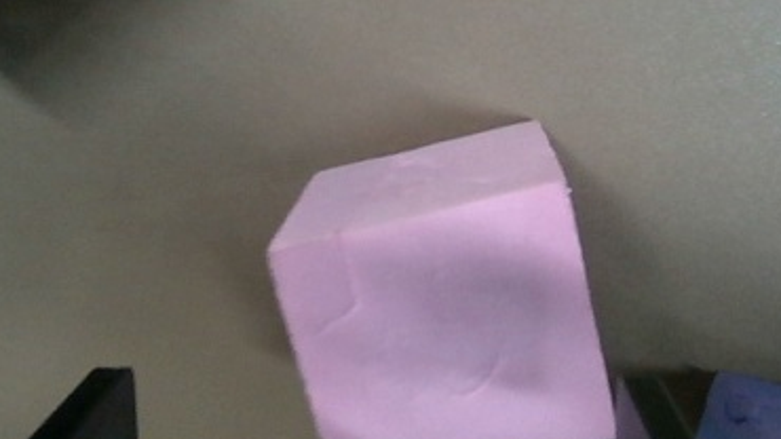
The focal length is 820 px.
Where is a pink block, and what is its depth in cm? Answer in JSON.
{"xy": [429, 273], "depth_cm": 16.5}
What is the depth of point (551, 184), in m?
0.162
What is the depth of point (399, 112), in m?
0.223
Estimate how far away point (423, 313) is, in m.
0.166
